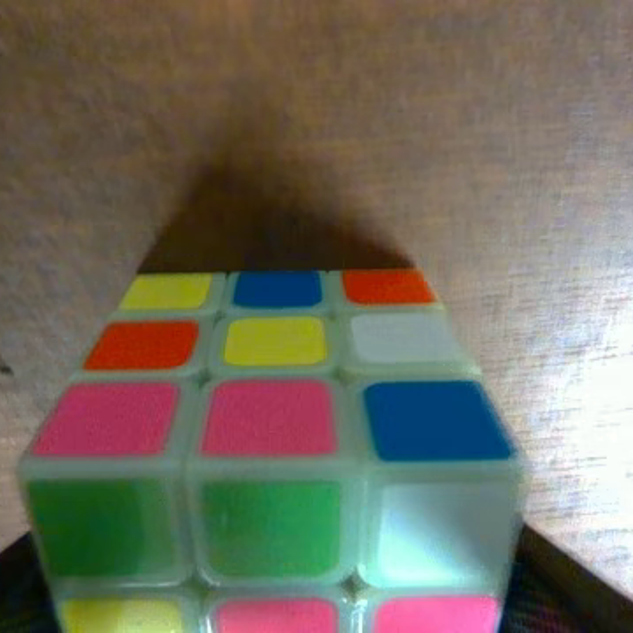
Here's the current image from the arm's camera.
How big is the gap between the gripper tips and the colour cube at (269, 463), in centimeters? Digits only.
3.9
